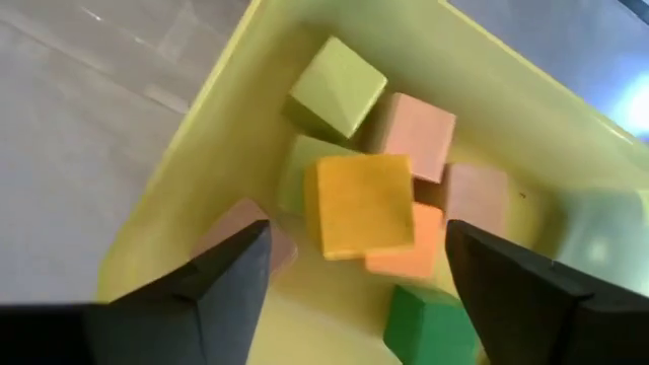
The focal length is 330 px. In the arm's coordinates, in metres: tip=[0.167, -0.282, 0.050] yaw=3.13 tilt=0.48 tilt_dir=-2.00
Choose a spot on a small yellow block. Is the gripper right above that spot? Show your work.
Small yellow block: at (357, 186)
Spot straight below the gripper: (355, 239)
Error right in the image ≈ -0.002 m
Error up in the image ≈ 0.017 m
Image right, in the arm's axes = (cos(yaw), sin(yaw)) = (cos(3.13), sin(3.13)) = (-1.000, 0.012)
Image up, in the arm's axes = (-sin(yaw), cos(yaw)) = (-0.012, -1.000)
Move = error right × image right + error up × image up = -0.002 × (-1.000, 0.012) + 0.017 × (-0.012, -1.000) = (0.002, -0.017) m
New position = tip + move = (0.167, -0.282) + (0.002, -0.017) = (0.169, -0.299) m
Length of the move = √(0.002² + (-0.017)²) = 0.017 m
Lined up (within 0.02 m)? 0.017 < 0.02, so yes
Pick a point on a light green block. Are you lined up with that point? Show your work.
Light green block: at (337, 90)
Spot straight below the gripper: (355, 239)
Error right in the image ≈ -0.004 m
Error up in the image ≈ 0.054 m
Image right, in the arm's axes = (cos(yaw), sin(yaw)) = (cos(3.13), sin(3.13)) = (-1.000, 0.012)
Image up, in the arm's axes = (-sin(yaw), cos(yaw)) = (-0.012, -1.000)
Move = error right × image right + error up × image up = -0.004 × (-1.000, 0.012) + 0.054 × (-0.012, -1.000) = (0.003, -0.054) m
New position = tip + move = (0.167, -0.282) + (0.003, -0.054) = (0.170, -0.336) m
Length of the move = √(0.003² + (-0.054)²) = 0.054 m
Lined up (within 0.02 m)? 0.054 ≥ 0.02, so no
